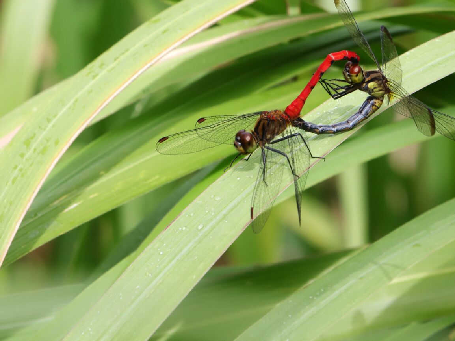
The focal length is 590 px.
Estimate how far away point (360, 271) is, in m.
0.115
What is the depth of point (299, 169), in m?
0.130
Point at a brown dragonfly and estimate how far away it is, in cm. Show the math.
Location: (263, 139)
Endpoints: (161, 152), (358, 62)
Apparent size = sqrt((358 - 161)^2 + (152 - 62)^2) = 217 px
Actual size: about 5.2 cm
Depth = focal length * actual size / apparent size = 590 * 5.2 / 217 = 14.1 cm
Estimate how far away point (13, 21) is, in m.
0.221
